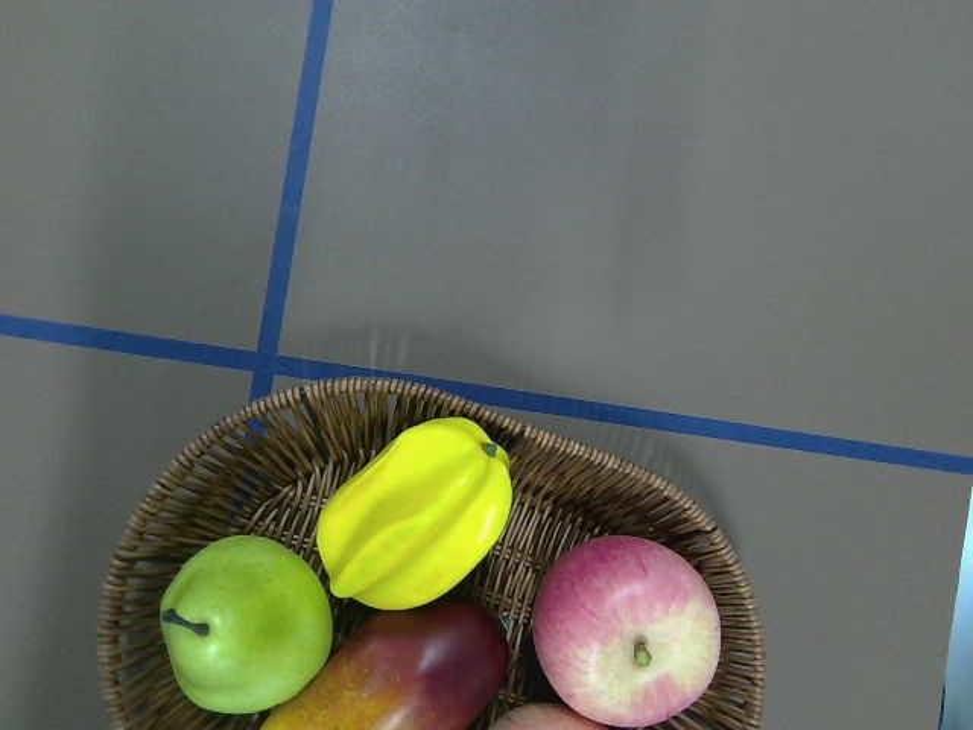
1. Which direction, left or right in the image, do you nudge the green fruit seen at (247,621) to move it farther from the reddish mango?
left
2. Working up from the photo's lower edge, would the green fruit seen at (247,621) be met later than the yellow star fruit seen at (414,510)?
no
3. If the robot shifts sideways to the camera's left, does it go away from or toward the green fruit seen at (247,621)?
toward
4. Suppose the reddish mango is dragged straight away from the pink apple. Which way does it move in the camera's view, left or right?
left
